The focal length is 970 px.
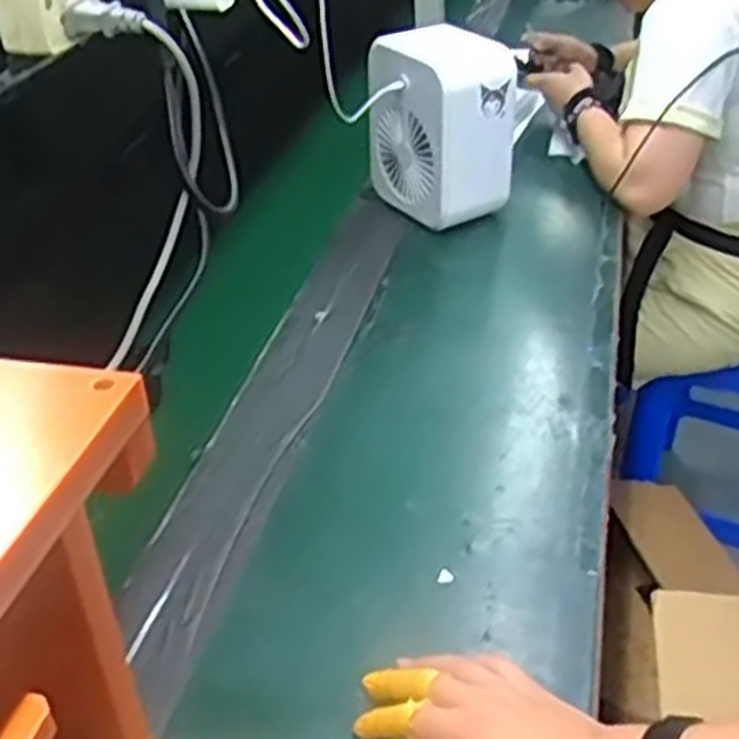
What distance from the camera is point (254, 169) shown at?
1.49 meters

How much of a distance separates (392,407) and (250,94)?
70.4 centimetres

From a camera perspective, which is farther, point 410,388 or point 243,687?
point 410,388

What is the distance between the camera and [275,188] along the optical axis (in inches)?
59.33

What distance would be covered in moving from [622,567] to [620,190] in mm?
528

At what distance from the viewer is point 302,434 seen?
2.774ft

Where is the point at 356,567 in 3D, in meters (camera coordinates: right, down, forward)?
(-0.010, 0.146, 0.721)

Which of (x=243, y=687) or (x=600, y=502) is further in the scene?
(x=600, y=502)

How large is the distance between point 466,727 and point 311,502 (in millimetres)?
264

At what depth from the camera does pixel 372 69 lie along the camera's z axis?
123.8 centimetres

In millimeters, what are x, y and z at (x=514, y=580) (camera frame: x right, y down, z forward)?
(107, 155, 719)

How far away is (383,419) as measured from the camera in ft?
2.88

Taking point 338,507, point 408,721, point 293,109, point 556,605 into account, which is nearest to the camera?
point 408,721

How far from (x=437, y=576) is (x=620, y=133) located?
802 mm

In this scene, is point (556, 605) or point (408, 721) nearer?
point (408, 721)

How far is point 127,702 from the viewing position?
415 mm

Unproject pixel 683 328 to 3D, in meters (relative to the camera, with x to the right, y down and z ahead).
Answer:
(0.486, -0.063, 1.495)

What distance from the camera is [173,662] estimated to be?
2.187ft

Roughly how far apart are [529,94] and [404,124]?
609 millimetres

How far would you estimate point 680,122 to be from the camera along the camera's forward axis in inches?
49.08

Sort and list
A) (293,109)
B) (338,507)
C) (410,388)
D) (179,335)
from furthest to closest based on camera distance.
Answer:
(179,335) > (293,109) > (410,388) > (338,507)

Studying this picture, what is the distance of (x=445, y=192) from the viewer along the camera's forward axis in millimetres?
1213

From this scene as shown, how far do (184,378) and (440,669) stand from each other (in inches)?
44.81
